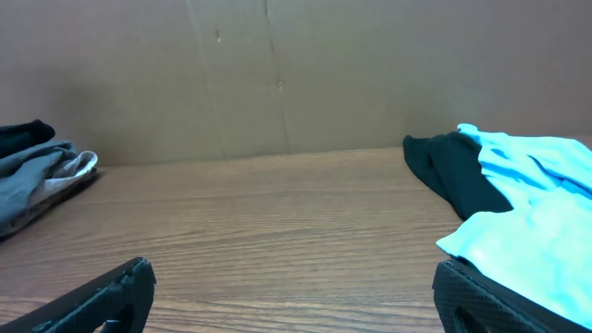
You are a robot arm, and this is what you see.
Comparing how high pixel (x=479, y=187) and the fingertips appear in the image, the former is higher.
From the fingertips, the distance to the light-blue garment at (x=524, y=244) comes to 313 mm.
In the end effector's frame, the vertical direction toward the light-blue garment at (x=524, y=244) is down.
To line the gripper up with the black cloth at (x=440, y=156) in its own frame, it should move 231 mm to the right and 113 mm down.
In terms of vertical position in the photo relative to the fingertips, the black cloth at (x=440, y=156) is further up.
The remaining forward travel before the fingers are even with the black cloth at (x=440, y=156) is 366 mm.
